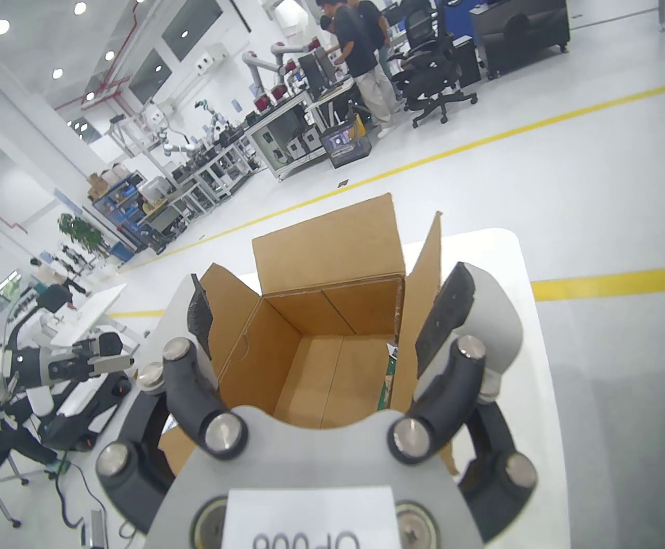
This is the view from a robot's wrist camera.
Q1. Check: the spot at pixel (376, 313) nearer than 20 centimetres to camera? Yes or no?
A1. no

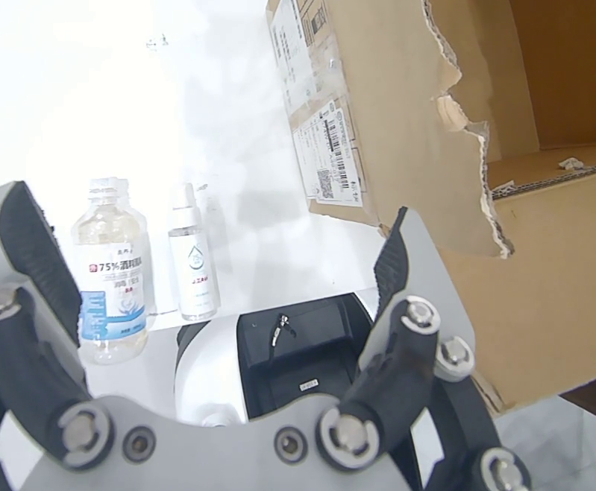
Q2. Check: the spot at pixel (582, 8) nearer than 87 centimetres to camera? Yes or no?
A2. yes

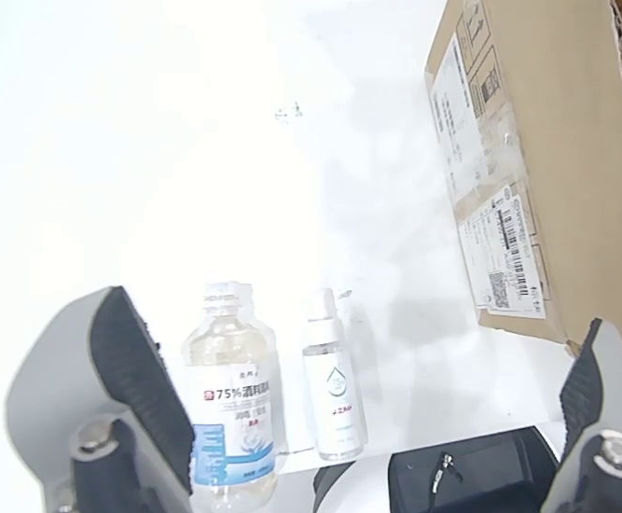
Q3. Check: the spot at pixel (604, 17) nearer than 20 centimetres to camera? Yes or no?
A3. yes

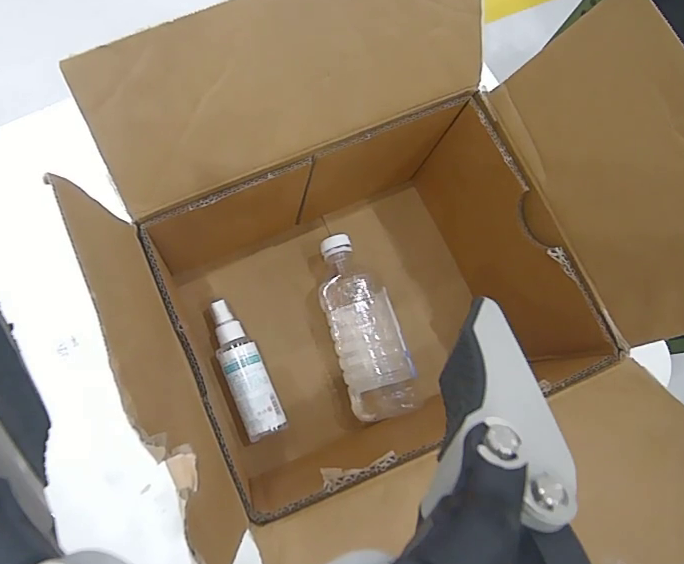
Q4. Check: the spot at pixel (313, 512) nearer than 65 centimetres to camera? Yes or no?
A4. yes

